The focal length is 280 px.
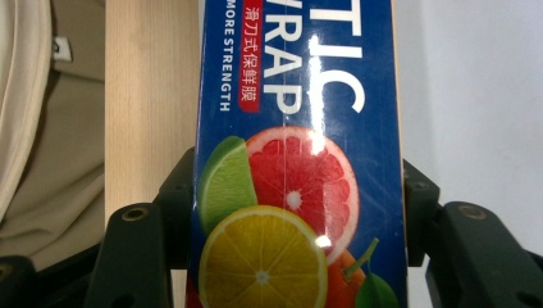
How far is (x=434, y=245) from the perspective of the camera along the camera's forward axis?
7.2cm

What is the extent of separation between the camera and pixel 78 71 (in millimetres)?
197

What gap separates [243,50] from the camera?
7.2cm

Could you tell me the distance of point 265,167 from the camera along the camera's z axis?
6.9cm

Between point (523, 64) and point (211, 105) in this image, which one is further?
point (523, 64)

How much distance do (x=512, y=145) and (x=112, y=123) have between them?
0.25 metres

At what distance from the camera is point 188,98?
0.624ft

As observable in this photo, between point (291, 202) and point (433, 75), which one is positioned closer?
point (291, 202)

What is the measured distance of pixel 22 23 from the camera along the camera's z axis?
0.596ft

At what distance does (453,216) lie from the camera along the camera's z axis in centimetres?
6.8

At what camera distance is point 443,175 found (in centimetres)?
15.9

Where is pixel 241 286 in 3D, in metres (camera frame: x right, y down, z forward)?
(-0.007, 0.032, 0.066)

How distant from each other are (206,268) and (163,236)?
1.3 centimetres

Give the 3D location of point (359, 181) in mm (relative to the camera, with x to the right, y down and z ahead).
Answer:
(22, 7, 69)

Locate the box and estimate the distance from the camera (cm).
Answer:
(295,161), 6.9 cm

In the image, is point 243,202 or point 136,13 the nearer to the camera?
point 243,202

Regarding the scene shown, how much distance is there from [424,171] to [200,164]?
140mm

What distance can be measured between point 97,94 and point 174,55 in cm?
6.4
